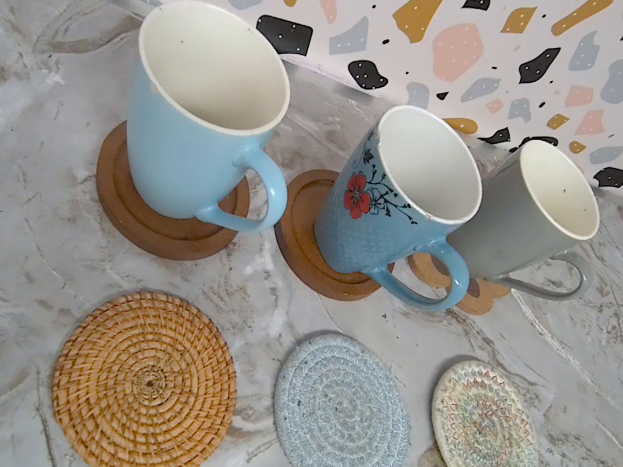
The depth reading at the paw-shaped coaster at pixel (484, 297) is 43 cm.
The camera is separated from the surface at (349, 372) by 32 cm.
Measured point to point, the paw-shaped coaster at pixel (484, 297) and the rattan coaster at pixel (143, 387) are 32 cm apart.
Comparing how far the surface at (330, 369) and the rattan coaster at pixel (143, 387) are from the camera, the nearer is the rattan coaster at pixel (143, 387).
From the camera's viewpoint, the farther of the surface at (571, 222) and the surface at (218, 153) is the surface at (571, 222).
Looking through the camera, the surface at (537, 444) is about 38 cm away.
